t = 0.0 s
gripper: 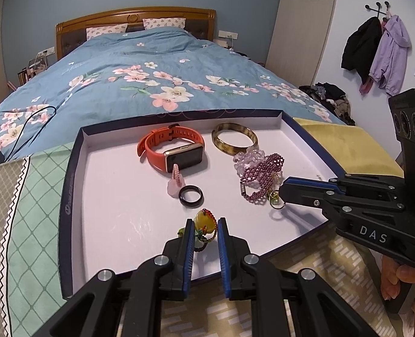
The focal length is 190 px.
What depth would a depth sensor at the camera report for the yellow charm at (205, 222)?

4.9 in

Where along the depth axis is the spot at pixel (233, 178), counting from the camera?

7.7 in

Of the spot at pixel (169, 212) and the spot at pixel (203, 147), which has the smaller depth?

the spot at pixel (169, 212)

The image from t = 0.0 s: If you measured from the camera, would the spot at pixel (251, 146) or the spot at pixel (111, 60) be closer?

the spot at pixel (251, 146)

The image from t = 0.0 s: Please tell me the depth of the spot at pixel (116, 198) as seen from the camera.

6.2 in

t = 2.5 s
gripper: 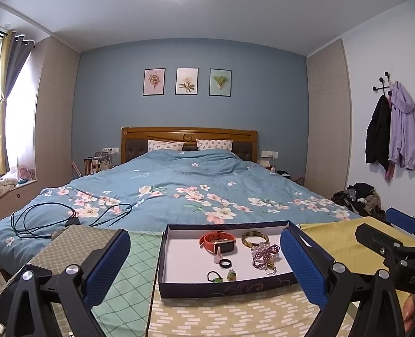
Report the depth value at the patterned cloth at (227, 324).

6.7 in

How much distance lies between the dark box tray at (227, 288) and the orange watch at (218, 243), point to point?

4.5 in

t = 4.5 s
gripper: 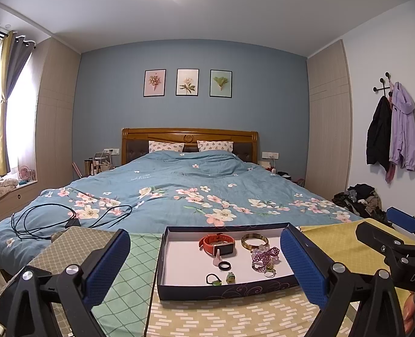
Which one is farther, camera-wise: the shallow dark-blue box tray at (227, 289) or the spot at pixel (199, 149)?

the spot at pixel (199, 149)

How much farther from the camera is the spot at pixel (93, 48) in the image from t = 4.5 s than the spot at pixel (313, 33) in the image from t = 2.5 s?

18.7 in

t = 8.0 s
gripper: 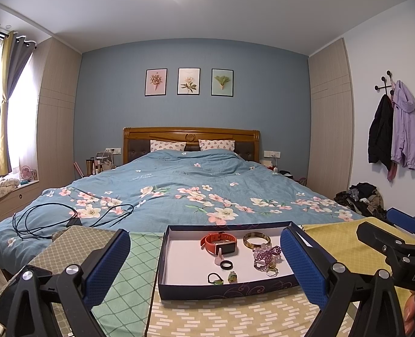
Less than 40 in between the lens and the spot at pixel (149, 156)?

nope

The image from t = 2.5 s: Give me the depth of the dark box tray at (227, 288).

8.7 in

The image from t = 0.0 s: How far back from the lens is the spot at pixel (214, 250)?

5.4 in

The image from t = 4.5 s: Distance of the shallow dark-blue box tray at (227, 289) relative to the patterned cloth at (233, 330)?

2.5 in

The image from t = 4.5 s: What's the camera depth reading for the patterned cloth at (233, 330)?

6.4 in

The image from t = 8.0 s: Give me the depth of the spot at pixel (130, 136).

91.3 in

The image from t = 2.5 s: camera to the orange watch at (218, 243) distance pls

13.0 in

